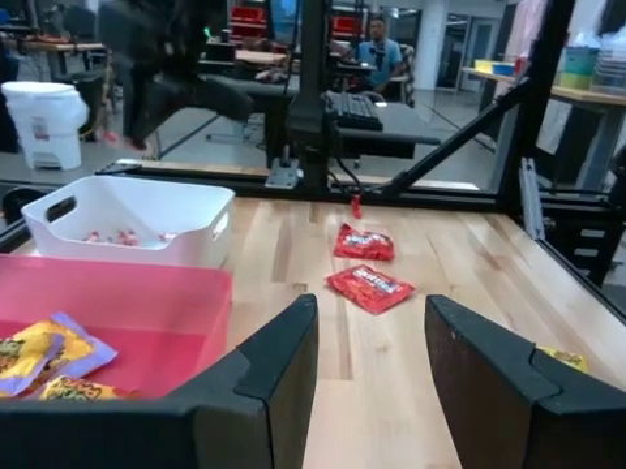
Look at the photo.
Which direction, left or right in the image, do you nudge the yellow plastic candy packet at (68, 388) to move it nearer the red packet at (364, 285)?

Right.

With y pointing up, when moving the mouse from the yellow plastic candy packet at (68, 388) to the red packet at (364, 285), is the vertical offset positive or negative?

Positive.

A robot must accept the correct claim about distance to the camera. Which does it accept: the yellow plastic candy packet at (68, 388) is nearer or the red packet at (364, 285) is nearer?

The yellow plastic candy packet is nearer.

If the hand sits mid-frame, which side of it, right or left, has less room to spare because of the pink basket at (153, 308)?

Left.

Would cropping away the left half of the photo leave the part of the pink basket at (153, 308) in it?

No.

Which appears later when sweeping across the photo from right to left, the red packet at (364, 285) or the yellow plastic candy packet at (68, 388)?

The yellow plastic candy packet.

